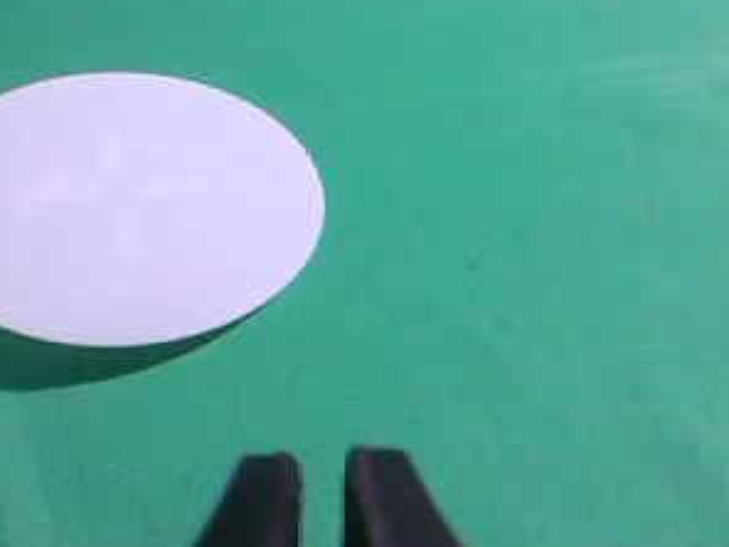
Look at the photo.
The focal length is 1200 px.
The flat white round plate seen at (114, 208) and the surface at (23, 511): which is further from the camera? the flat white round plate seen at (114, 208)
What's the length of the vector from the flat white round plate seen at (114, 208) to the surface at (173, 494)? approx. 99 mm
Tell me how far into the scene the surface at (678, 508) sits, measured from the camera. approx. 268 mm
Please report the distance between the lens and the surface at (176, 158). approx. 355 mm
Tell me how far it is between the surface at (176, 158) and the surface at (392, 8). approx. 119 mm
